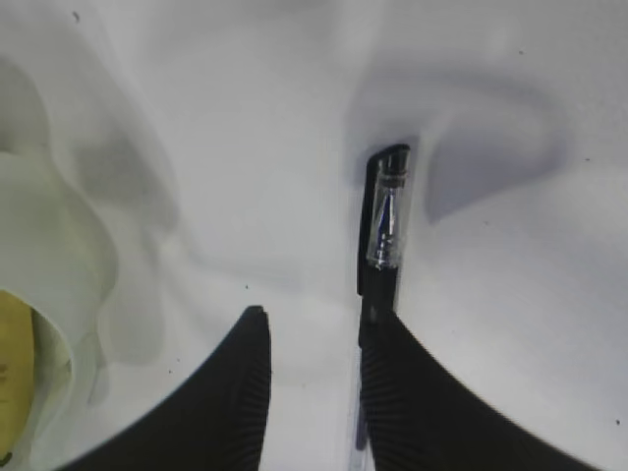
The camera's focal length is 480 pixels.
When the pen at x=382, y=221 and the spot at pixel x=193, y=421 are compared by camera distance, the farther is the pen at x=382, y=221.
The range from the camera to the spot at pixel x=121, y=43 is 17 cm.
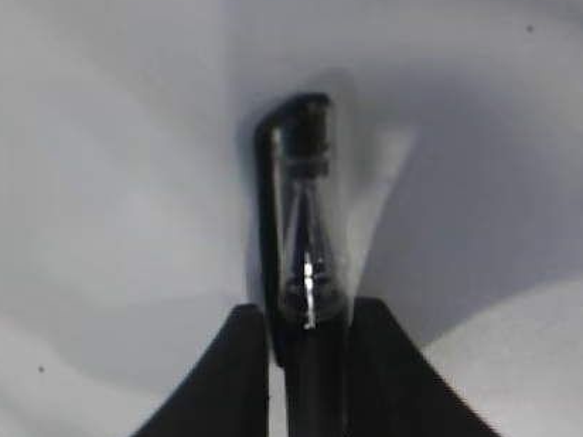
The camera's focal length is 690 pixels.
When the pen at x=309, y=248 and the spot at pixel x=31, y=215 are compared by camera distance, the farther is the spot at pixel x=31, y=215.
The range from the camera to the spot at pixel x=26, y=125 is 12 cm.
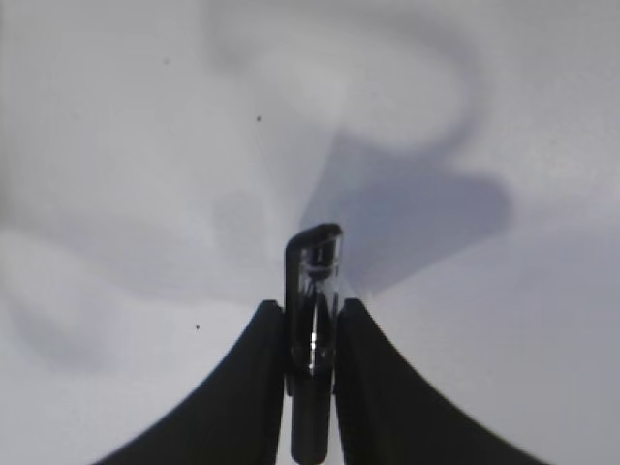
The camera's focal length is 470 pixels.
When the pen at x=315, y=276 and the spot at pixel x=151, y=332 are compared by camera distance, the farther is the spot at pixel x=151, y=332.
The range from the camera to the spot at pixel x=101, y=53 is 12 cm.
